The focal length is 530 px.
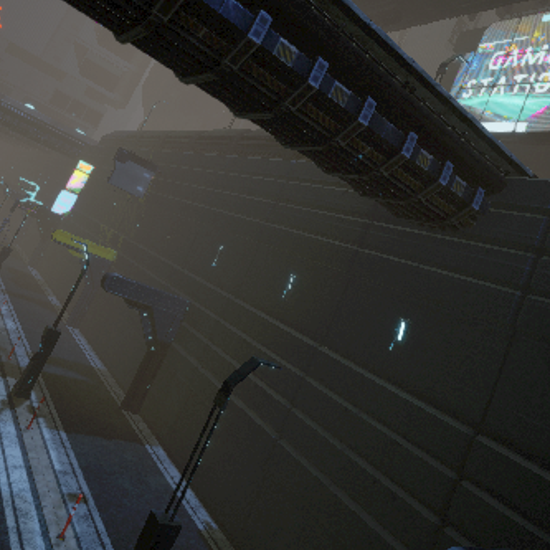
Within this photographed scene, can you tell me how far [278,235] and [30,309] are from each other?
20.1 meters

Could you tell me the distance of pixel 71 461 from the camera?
1761 cm

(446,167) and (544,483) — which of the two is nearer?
(544,483)

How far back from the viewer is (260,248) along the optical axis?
21.3 m

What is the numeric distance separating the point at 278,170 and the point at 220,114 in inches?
2187

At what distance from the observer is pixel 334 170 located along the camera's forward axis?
1245 centimetres

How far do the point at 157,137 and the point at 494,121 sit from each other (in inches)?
954

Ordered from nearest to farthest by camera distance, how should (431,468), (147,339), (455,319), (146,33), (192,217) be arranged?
1. (146,33)
2. (431,468)
3. (455,319)
4. (147,339)
5. (192,217)

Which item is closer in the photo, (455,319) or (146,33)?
(146,33)

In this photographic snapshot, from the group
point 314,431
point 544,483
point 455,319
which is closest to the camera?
point 544,483

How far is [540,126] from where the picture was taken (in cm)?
2437

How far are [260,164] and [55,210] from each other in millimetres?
28557

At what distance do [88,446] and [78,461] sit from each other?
1259 mm

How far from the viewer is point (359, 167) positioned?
1128cm

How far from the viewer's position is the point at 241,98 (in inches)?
411

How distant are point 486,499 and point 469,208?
623cm

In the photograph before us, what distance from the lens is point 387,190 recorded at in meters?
12.2

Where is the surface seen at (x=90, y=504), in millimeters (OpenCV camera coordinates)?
(-4614, 5830, 15651)

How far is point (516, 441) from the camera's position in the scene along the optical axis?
34.4 feet

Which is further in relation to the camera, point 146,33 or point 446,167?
point 446,167

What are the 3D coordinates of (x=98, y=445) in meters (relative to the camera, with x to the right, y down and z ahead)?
(-5.56, 5.40, 19.43)

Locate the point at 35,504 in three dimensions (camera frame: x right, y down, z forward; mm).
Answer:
(-5608, 5417, 14803)

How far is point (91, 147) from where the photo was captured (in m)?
52.5
